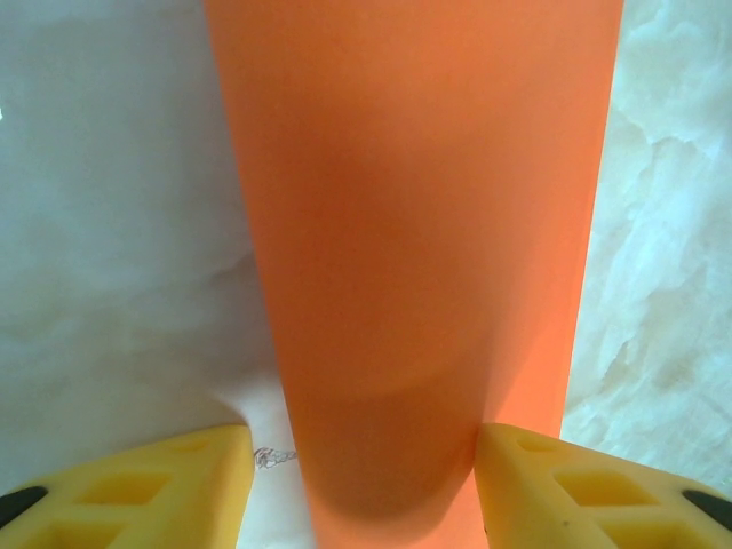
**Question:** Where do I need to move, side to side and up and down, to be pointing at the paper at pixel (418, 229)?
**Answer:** right: 0.009 metres and up: 0.045 metres

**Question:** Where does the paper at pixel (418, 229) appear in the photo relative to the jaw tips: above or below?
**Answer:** above

